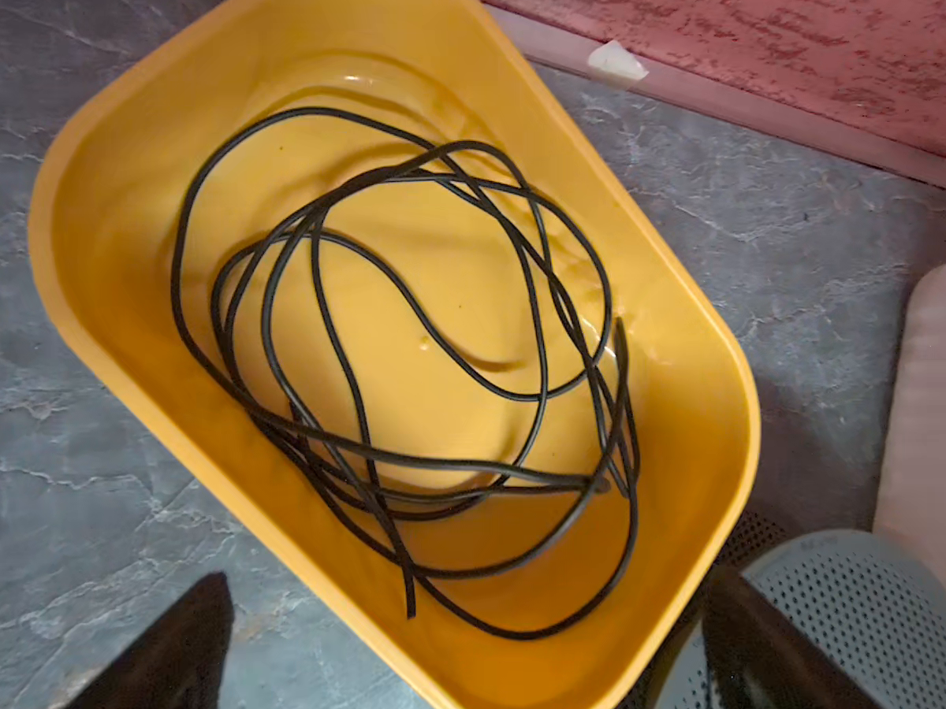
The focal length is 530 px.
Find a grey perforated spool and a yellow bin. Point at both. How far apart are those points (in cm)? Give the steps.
Grey perforated spool: at (854, 592), depth ≈ 22.2 cm
Yellow bin: at (355, 31), depth ≈ 21.5 cm
Offset across the image ≈ 29.9 cm
Depth offset = 22.2 − 21.5 = 0.7 cm
Total distance = √(offset across the image² + depth offset²) = √(29.9² + 0.7²) = 29.9 cm
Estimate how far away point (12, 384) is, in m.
0.191
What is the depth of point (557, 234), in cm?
23.0
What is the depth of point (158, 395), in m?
0.155
